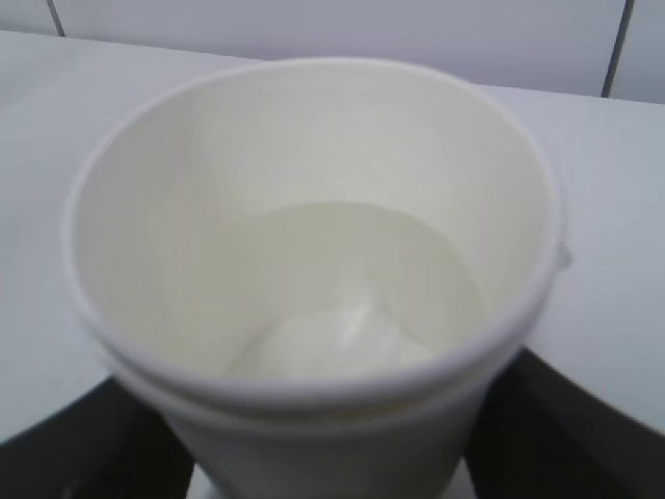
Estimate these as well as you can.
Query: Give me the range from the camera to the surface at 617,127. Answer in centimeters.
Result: It's about 24.9 centimeters away.
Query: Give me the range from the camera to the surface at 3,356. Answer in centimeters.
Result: It's about 16.8 centimeters away.
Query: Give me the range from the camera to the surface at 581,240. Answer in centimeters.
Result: It's about 19.0 centimeters away.
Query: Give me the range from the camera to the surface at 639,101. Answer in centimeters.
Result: It's about 28.5 centimeters away.
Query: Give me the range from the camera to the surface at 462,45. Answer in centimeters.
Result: It's about 30.5 centimeters away.
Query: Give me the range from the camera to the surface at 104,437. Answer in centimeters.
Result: It's about 7.1 centimeters away.
